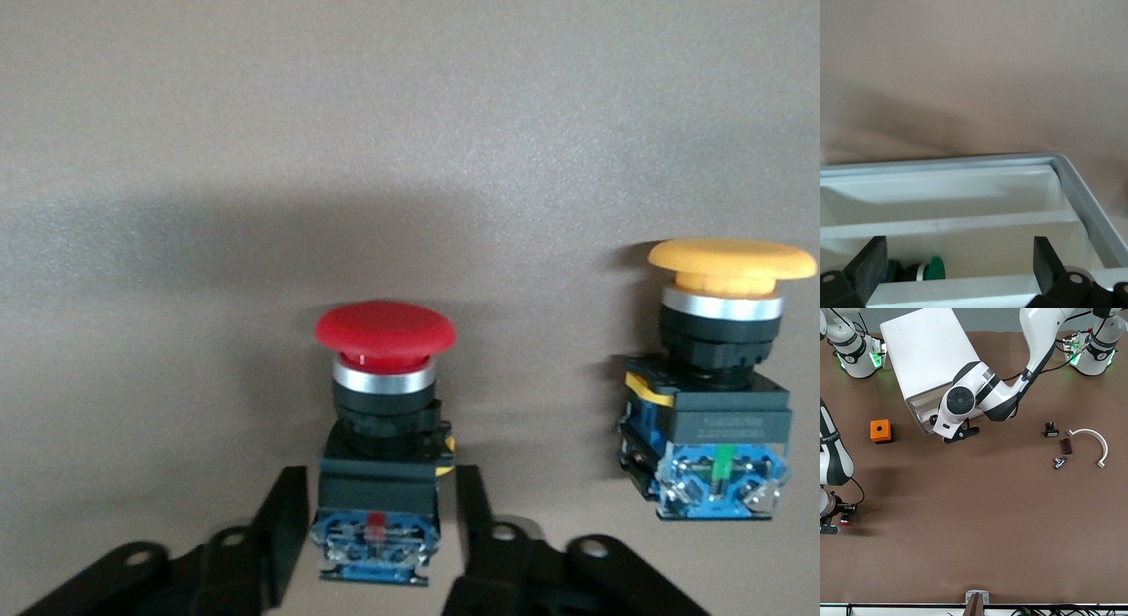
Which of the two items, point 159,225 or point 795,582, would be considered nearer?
point 159,225

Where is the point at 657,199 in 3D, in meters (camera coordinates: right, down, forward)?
(0.074, -0.033, 0.149)

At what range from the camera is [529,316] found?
0.156 metres

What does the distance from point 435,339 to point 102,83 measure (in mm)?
120

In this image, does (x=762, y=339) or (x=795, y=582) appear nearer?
(x=762, y=339)

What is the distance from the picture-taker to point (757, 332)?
12.9cm

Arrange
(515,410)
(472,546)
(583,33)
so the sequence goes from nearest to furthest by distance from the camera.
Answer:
(472,546) < (583,33) < (515,410)

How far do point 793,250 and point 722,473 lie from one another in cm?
6.3

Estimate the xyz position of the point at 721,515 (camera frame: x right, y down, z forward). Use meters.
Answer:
(0.087, 0.058, 0.139)

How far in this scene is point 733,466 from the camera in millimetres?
136

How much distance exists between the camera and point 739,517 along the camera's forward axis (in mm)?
139

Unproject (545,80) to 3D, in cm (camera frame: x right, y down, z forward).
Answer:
(3.9, -6.6, 14.2)

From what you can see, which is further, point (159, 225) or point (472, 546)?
point (159, 225)

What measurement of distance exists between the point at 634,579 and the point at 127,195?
164mm

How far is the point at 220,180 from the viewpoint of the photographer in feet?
0.481

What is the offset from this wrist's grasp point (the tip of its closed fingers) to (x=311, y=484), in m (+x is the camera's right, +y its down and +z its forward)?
(-0.024, -0.001, 0.003)

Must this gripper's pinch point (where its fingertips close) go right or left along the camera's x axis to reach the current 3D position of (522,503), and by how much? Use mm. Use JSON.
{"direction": "right", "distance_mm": 48}

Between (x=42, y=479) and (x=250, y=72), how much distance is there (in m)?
0.149

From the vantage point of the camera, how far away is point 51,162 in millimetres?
145

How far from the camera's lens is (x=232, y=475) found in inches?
6.50

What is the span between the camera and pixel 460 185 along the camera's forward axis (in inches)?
5.83

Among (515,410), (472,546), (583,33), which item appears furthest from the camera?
(515,410)

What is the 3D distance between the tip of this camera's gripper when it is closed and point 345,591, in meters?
0.044

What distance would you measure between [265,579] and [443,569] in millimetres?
77

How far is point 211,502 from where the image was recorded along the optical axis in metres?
0.167

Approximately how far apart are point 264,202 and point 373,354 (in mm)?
59

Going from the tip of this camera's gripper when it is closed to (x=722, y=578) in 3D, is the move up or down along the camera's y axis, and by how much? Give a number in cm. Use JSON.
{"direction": "down", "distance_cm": 3.6}
